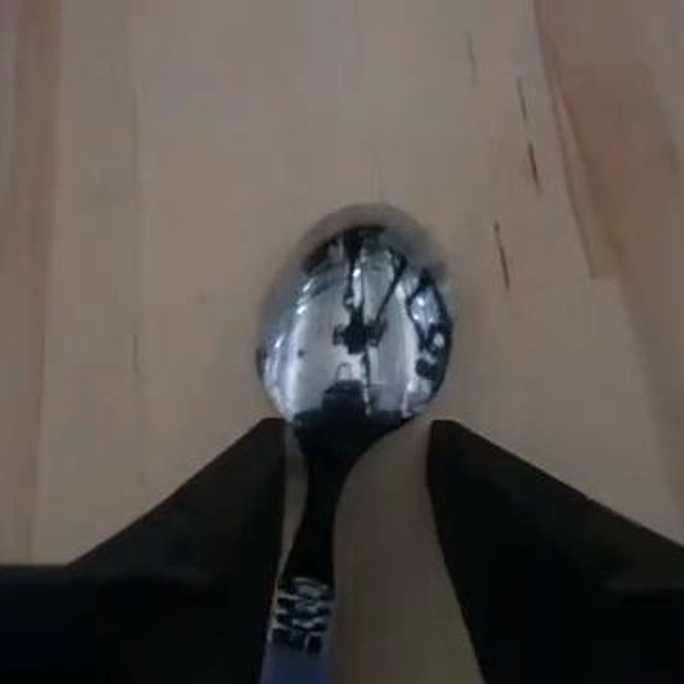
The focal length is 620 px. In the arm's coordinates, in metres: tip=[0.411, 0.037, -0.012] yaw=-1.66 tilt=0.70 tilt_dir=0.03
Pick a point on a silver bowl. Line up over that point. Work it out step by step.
Silver bowl: at (356, 342)
Going straight down, the gripper lands at: (368, 454)
Error right in the picture: about -0.001 m
Error up in the picture: about 0.014 m
Picture right, in the arm's axes = (cos(yaw), sin(yaw)) = (cos(-1.66), sin(-1.66)) = (-0.089, -0.996)
Picture up, in the arm's axes = (-sin(yaw), cos(yaw)) = (0.996, -0.089)
Move = error right * picture right + error up * picture up = -0.001 * (-0.089, -0.996) + 0.014 * (0.996, -0.089) = (0.014, 0.000) m
New position = tip + move = (0.411, 0.037) + (0.014, 0.000) = (0.425, 0.037) m
Length of the move = sqrt(0.014^2 + 0.000^2) = 0.014 m
Lined up before moving (within 0.02 m)? 0.014 < 0.02, so yes
